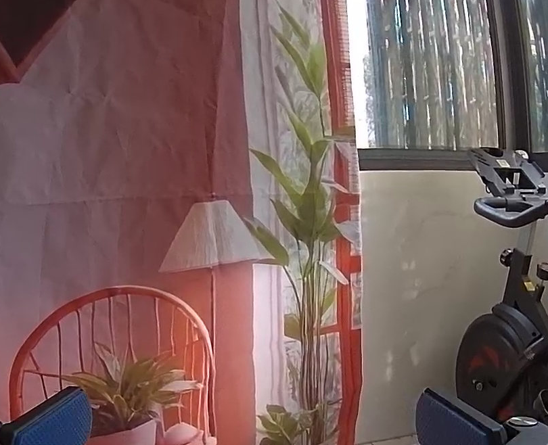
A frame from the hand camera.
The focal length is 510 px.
<question>Is pixel [279, 237] or is pixel [195, 322] the farther one from the camera? Tell me briefly.</question>
<answer>The farther one is pixel [279, 237].</answer>
<question>What's the depth of pixel [143, 92] in this frame? Report lengths in metres. Tell me briefly.</question>
<answer>About 0.806 m from the camera.</answer>
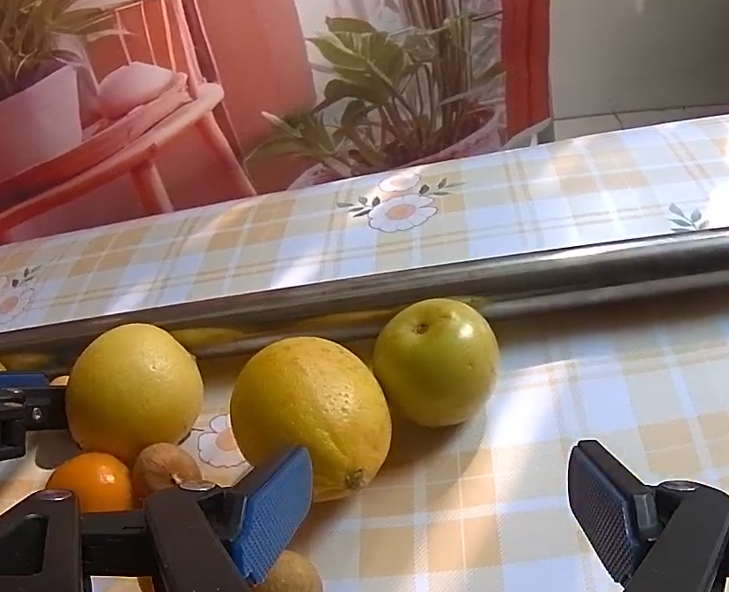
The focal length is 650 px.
<question>Is pixel [287, 146] or is pixel [572, 121] the farther one from the camera? Tell me briefly.</question>
<answer>The farther one is pixel [572, 121].</answer>
<question>What's the depth of pixel [653, 422] in this frame? Report lengths in metres. Tell me briefly.</question>
<answer>About 0.226 m from the camera.</answer>
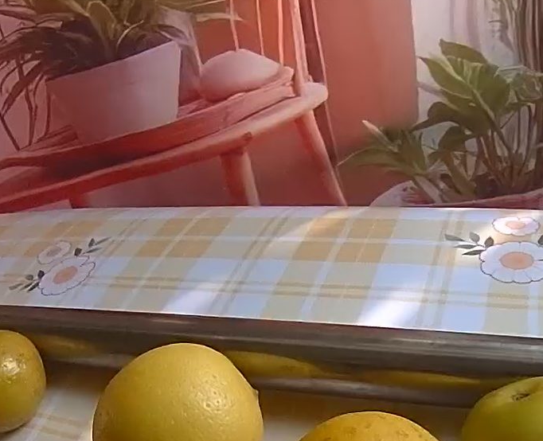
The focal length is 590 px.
<question>Is pixel [327, 54] or is pixel [9, 33] the farther one from the camera? Tell me briefly.</question>
<answer>The farther one is pixel [327, 54].</answer>
<question>What's the depth of pixel [154, 168] in this frame? Report lengths in metres. Tell me briefly.</question>
<answer>About 0.638 m from the camera.</answer>
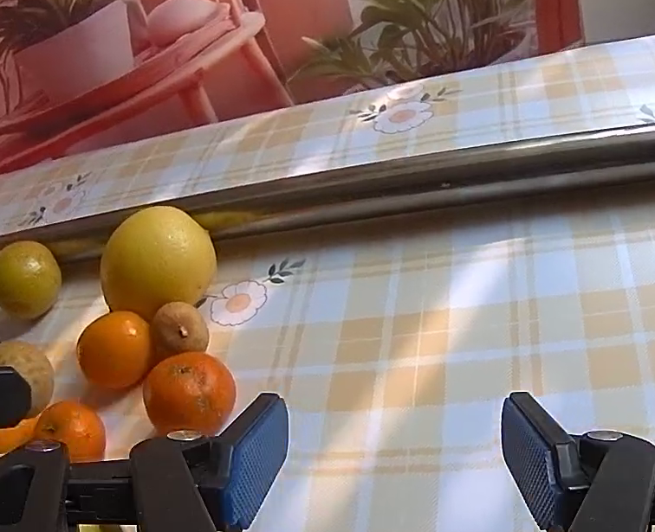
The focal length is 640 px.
<question>Is pixel [9, 222] or is pixel [237, 408] the farther one from the camera? Tell me briefly.</question>
<answer>The farther one is pixel [9, 222].</answer>
<question>What's the depth of pixel [399, 461] in this frame? Report lengths in metres. Tell me briefly.</question>
<answer>About 0.229 m from the camera.</answer>
